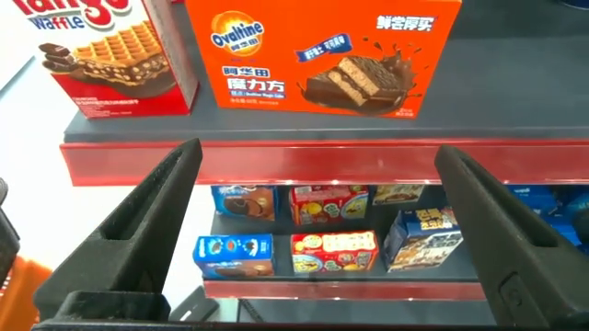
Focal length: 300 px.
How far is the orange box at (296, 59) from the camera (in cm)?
21.5
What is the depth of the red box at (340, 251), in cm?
50.9
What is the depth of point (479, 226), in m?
0.094
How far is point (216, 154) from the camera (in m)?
0.253
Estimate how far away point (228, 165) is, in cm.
25.7
